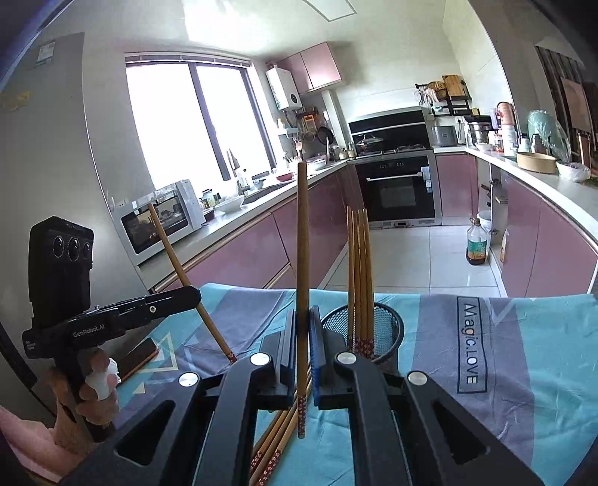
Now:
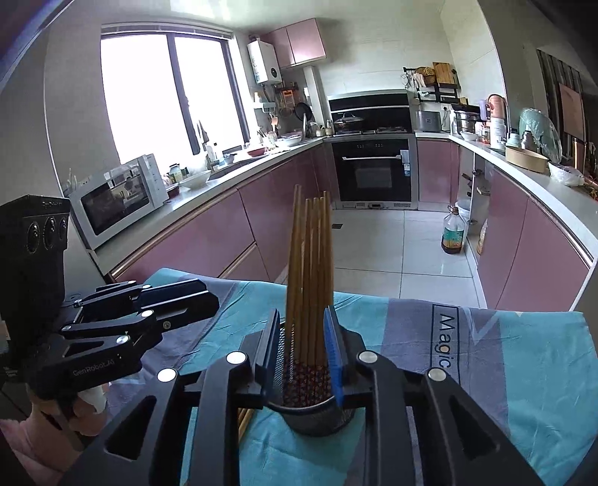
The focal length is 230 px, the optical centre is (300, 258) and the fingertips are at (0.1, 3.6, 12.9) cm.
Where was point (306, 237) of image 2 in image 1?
[355, 243]
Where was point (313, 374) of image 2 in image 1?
[365, 347]
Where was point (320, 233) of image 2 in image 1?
[364, 241]
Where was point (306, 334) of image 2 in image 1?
[359, 319]
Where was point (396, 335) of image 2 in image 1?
[428, 323]
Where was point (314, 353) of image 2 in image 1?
[366, 332]
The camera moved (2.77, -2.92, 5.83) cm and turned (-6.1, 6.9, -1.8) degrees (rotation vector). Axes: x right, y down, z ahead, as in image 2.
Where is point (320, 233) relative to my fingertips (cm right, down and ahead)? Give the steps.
Match in image 1: (364, 241)
Lens distortion: too large to triangulate
Depth ≈ 18.7 cm
Right of the camera = (x - centre x) · depth / focal length = (320 - 300) · 18.7 / 230 = 1.6 cm
Down from the camera = (y - centre y) · depth / focal length = (233 - 258) · 18.7 / 230 = -2.0 cm
Offset = (right, down, depth) - fingertips = (1.6, -2.0, 18.7) - (0.1, 3.6, 12.9) = (1.5, -5.6, 5.8) cm
Would the fingertips close on that exact spot? no
